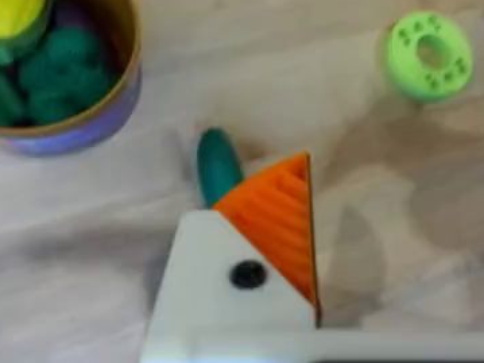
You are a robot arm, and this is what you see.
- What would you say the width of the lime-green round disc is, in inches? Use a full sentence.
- The width of the lime-green round disc is 3.5 inches.
